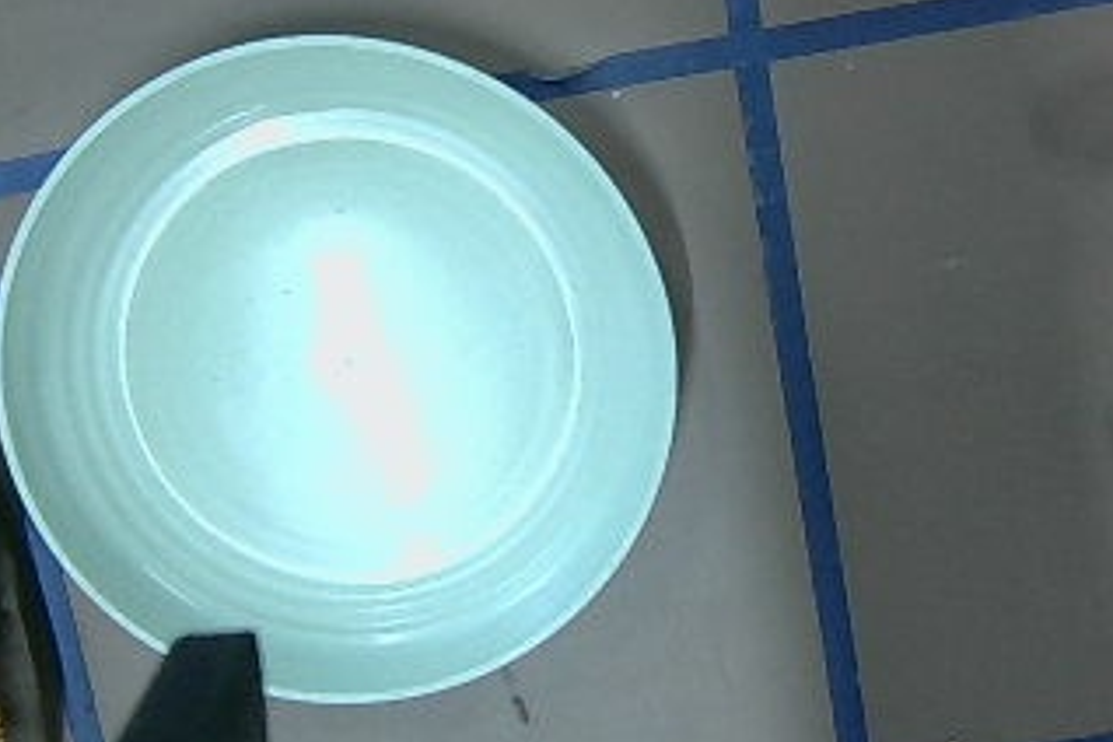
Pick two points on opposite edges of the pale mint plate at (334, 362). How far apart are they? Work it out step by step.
Actual size ≈ 19.7 cm
Opposite edges: (336, 36), (336, 705)
Size in pixels = 705 − 36 = 669 px
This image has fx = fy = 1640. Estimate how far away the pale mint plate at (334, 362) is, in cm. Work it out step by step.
Distance from the camera = focal length × actual size ÷ size in pixels = 1640 × 19.7 ÷ 669 = 48.3 cm
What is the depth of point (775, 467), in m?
0.497
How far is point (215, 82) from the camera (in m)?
0.458
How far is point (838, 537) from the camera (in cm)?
50.2
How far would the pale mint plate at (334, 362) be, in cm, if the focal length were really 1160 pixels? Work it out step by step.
Distance from the camera = focal length × actual size ÷ size in pixels = 1160 × 19.7 ÷ 669 = 34.2 cm
